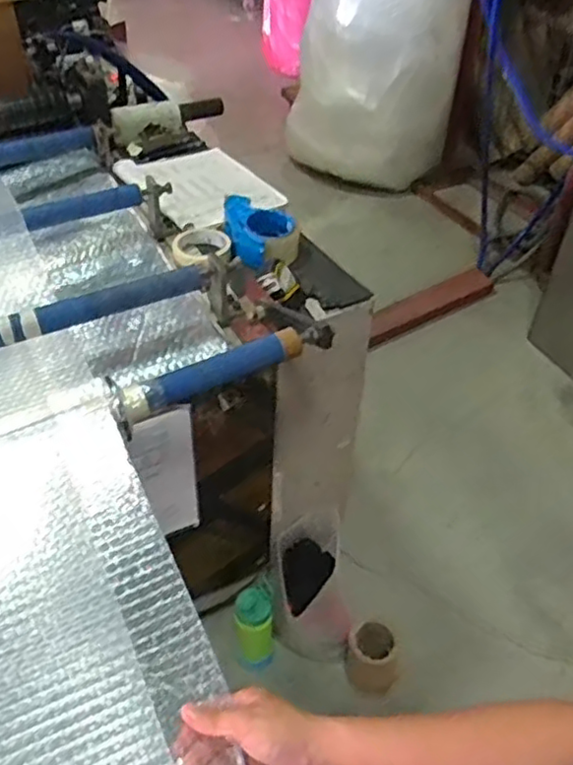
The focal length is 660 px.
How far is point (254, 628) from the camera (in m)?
1.287
